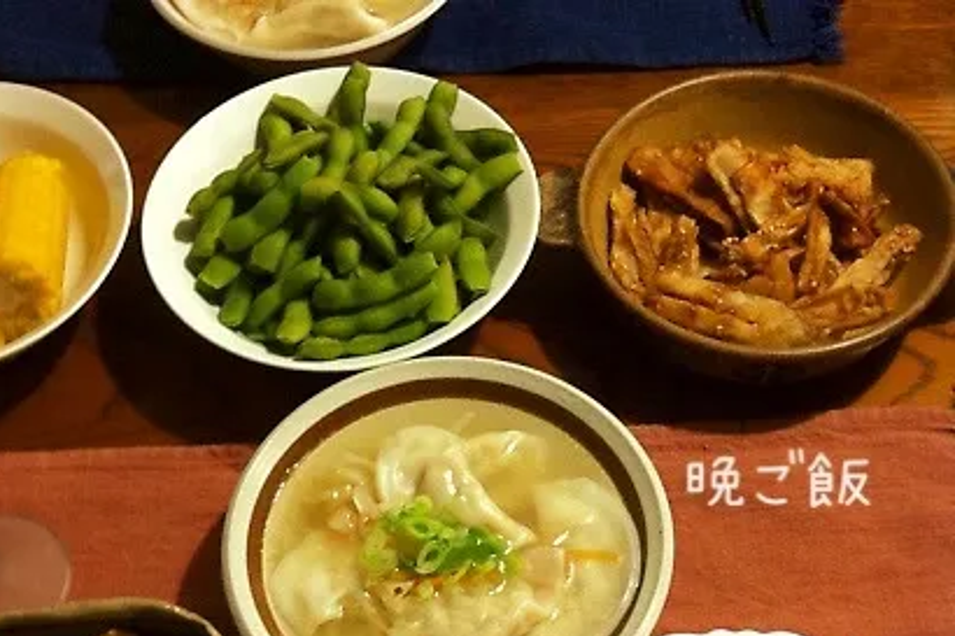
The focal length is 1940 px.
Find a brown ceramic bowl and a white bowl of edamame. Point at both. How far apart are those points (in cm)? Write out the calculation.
Brown ceramic bowl: pixel (75, 632), depth ≈ 71.0 cm
White bowl of edamame: pixel (338, 217), depth ≈ 82.3 cm
Gap in the image plane ≈ 19.5 cm
Depth gap = 82.3 - 71.0 = 11.3 cm
Straight-line distance = √(gap in the image plane² + depth gap²) = √(19.5² + 11.3²) = 22.5 cm
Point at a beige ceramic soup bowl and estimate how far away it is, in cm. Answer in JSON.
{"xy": [401, 394], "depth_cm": 76.6}
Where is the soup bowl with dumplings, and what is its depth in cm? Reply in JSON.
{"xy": [446, 553], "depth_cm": 72.8}
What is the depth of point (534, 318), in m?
0.845
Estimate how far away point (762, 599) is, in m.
0.762
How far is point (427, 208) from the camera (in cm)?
83.9
